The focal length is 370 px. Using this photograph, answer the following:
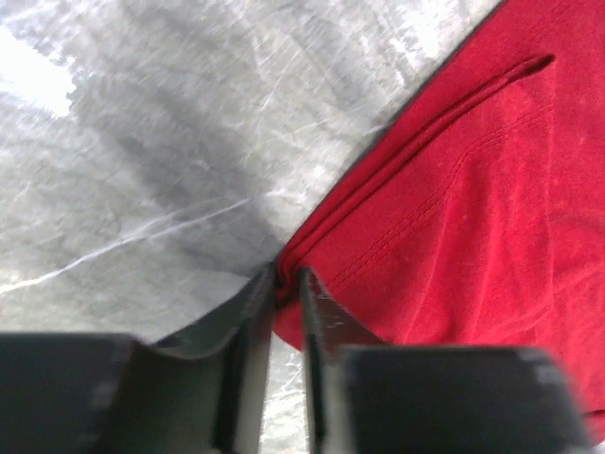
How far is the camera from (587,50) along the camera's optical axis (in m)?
0.15

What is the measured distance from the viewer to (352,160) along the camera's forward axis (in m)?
0.14

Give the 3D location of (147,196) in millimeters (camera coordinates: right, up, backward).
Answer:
(-49, 11, -119)

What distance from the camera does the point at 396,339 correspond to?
18.0 centimetres

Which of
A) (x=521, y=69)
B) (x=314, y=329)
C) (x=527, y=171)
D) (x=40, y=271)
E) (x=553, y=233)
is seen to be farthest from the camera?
(x=553, y=233)

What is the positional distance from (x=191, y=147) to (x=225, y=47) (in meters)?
0.03

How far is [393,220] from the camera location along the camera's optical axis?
0.15 metres

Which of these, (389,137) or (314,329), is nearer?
(314,329)

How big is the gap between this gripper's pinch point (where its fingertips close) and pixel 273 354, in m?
0.05

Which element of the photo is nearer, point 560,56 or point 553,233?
point 560,56

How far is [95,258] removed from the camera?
12.3 centimetres

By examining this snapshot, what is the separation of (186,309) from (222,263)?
2.5cm

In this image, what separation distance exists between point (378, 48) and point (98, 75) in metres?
0.08

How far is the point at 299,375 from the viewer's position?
196 millimetres

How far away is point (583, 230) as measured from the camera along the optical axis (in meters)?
0.21

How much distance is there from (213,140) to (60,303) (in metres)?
0.08

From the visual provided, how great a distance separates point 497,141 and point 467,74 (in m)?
0.03

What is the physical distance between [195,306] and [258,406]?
0.191ft

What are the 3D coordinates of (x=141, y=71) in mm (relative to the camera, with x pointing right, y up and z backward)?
(-44, 43, -100)

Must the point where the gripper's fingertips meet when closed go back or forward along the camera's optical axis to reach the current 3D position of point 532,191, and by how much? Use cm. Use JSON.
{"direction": "forward", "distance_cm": 2.5}

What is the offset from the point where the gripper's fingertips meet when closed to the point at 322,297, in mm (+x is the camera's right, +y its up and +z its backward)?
(12, -2, 42)

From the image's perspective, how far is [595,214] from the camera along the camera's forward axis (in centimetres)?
20.8

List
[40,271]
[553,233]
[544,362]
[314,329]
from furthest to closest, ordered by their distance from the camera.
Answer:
[553,233] → [40,271] → [314,329] → [544,362]

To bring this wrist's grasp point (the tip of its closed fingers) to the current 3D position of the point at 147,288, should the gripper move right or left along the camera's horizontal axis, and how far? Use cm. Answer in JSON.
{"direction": "left", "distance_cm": 5.1}

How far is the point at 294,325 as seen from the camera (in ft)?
0.55

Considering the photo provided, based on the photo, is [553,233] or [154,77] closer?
[154,77]

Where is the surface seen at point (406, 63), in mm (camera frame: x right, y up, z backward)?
(36, 57, -127)
